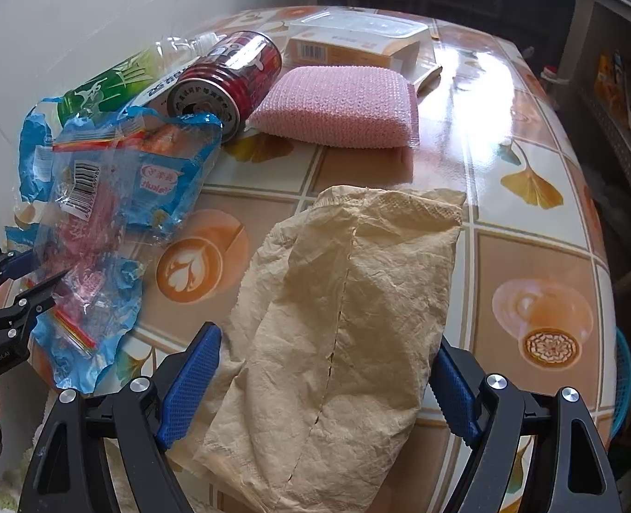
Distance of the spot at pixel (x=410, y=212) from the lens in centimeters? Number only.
10.1
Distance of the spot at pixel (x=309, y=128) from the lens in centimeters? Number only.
16.1
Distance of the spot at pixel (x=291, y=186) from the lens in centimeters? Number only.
16.5
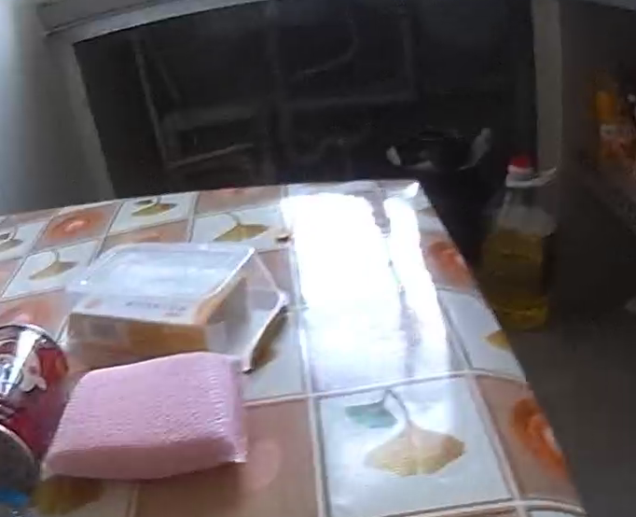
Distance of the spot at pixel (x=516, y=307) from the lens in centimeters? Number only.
111.5
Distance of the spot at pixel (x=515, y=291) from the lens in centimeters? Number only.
110.6
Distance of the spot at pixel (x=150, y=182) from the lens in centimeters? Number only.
154.4
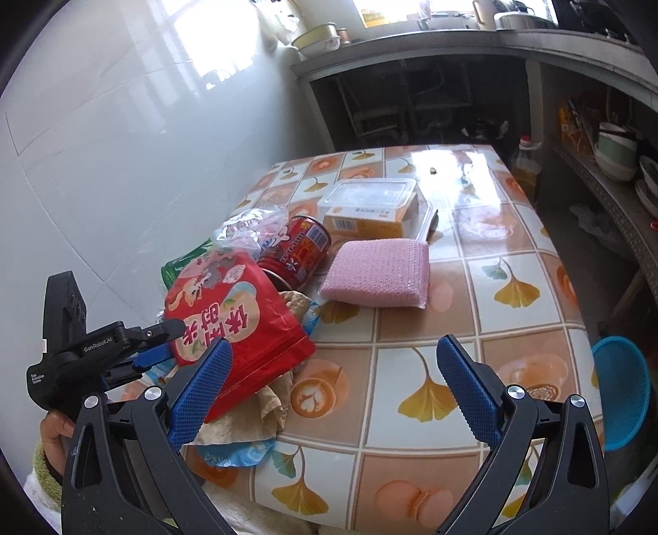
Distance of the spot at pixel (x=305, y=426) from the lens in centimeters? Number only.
19.1
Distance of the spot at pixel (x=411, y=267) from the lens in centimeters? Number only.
24.0
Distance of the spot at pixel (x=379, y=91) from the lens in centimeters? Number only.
117.4
